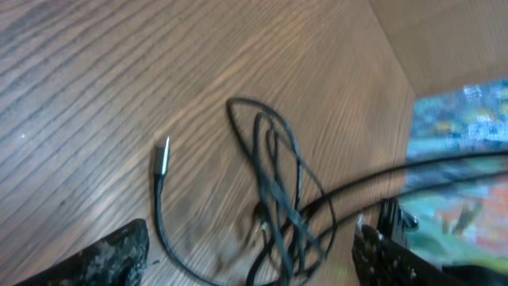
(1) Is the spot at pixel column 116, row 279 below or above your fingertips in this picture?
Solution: Below
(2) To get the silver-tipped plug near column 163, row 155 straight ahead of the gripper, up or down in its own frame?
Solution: Down
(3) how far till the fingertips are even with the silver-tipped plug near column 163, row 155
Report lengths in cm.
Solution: 12.2 centimetres
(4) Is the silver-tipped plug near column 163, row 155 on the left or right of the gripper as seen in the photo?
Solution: Left
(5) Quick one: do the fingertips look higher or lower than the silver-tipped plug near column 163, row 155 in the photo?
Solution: Lower
